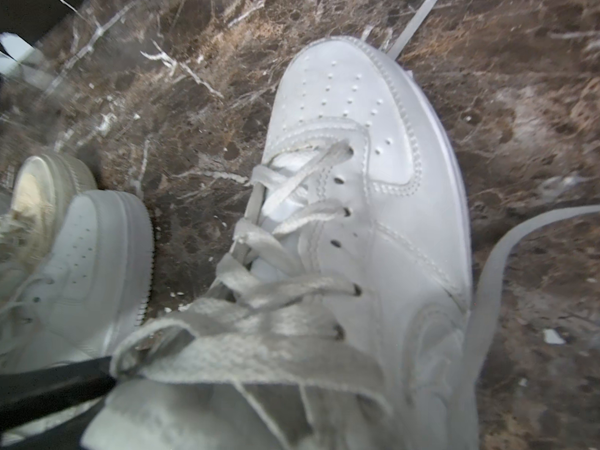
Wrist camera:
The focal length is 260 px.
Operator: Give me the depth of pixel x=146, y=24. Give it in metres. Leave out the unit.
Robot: 0.322
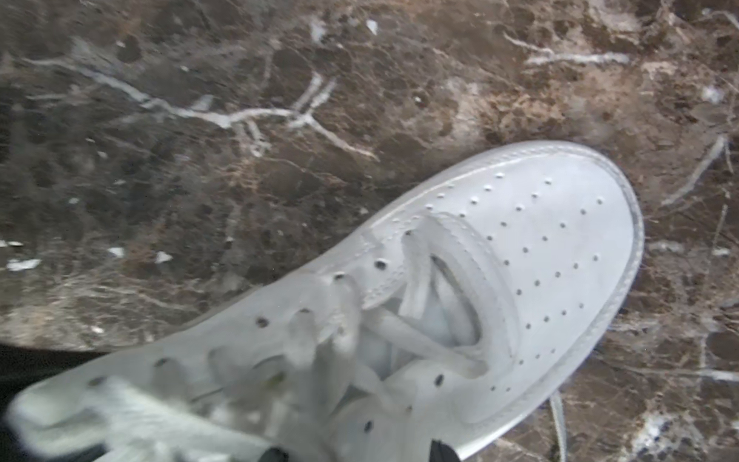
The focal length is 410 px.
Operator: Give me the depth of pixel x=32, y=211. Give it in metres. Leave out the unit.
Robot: 0.229
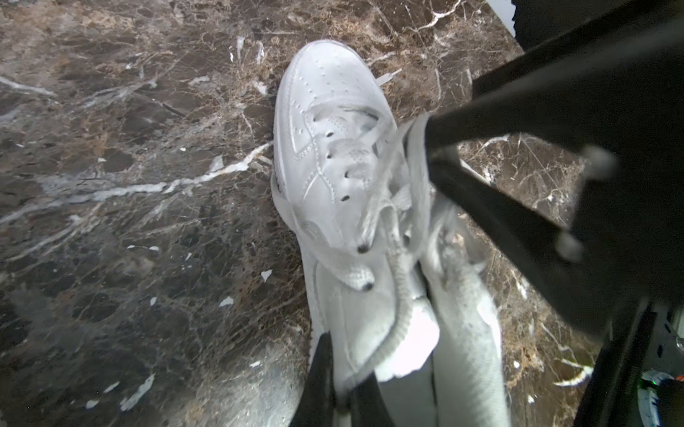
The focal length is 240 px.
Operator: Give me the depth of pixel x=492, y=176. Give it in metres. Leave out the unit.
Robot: 0.265
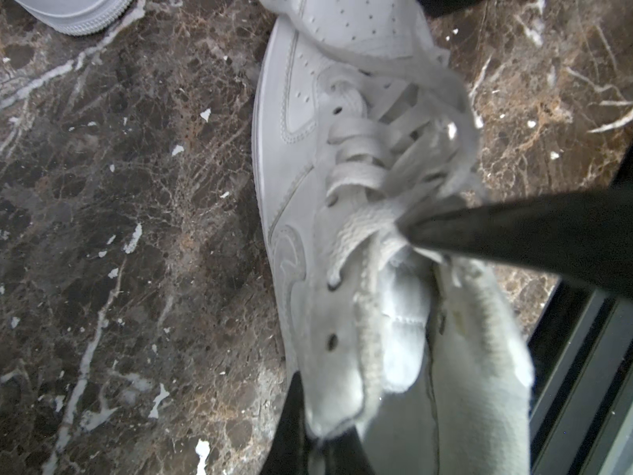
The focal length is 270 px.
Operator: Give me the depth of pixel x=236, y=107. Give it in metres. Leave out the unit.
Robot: 0.172
